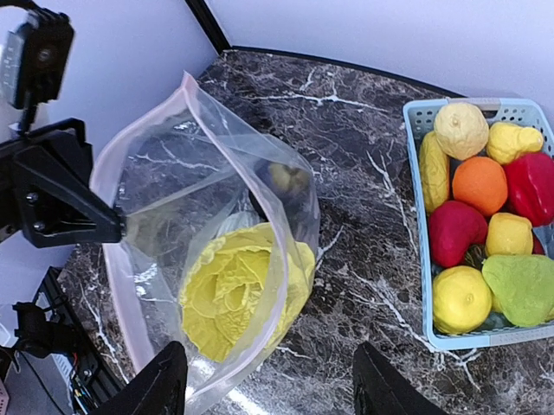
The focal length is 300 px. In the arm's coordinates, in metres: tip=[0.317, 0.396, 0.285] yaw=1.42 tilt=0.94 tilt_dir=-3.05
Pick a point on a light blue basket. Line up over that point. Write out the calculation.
Light blue basket: at (415, 172)
Where the gripper would land: (341, 345)
Gap right in the picture ≈ 0.108 m
Gap up in the picture ≈ 0.172 m
Picture right, in the arm's axes = (cos(yaw), sin(yaw)) = (cos(1.42), sin(1.42)) = (0.150, 0.989)
Picture up, in the arm's axes = (-sin(yaw), cos(yaw)) = (-0.989, 0.150)
Move = gap right · picture right + gap up · picture up = 0.108 · (0.150, 0.989) + 0.172 · (-0.989, 0.150) = (-0.154, 0.133) m
Target = tip + move = (0.317, 0.396) + (-0.154, 0.133) = (0.163, 0.529) m
Distance to move = √((-0.154)² + 0.133²) = 0.203 m
Lined up before moving (within 0.02 m)? 0.203 ≥ 0.02, so no
